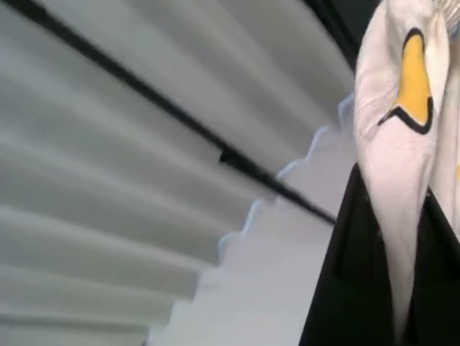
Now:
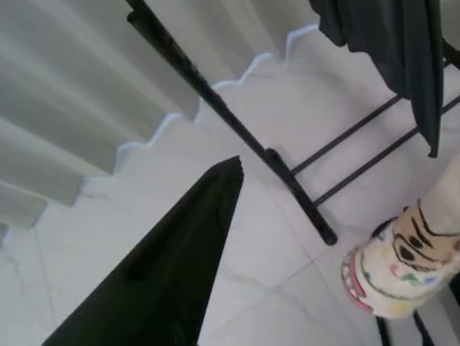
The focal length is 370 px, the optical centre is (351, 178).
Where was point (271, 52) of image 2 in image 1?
[327, 125]
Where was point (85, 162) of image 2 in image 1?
[197, 260]
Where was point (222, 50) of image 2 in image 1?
[286, 137]
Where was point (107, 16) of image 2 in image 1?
[193, 140]
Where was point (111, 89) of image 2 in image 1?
[206, 194]
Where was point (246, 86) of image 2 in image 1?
[313, 162]
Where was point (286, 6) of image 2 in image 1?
[331, 83]
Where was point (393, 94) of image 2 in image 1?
hidden
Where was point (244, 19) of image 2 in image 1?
[298, 106]
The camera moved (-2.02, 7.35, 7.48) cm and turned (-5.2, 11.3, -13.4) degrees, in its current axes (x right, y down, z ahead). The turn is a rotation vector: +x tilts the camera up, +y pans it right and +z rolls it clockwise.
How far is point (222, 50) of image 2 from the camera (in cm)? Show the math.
Same point in image 1: (286, 137)
Lens distortion: small
Without the rotation = (286, 137) rotated by (5.2, -11.3, 13.4) degrees = (222, 76)
Parallax in y = 76 - 50 = 26 px
Pixels from centre = 76 - 178 = -102 px
Depth = (focal length * move down - pixels from centre * move ahead) / parallax = (370 * 7.35 - (-102) * 7.48) / 26 = (2719.5 - (-762.96)) / 26 = 3482.46 / 26 = 133.9 cm
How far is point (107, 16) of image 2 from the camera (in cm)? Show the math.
Same point in image 1: (193, 140)
Lens distortion: too large to triangulate
Estimated depth ~ 103.5 cm
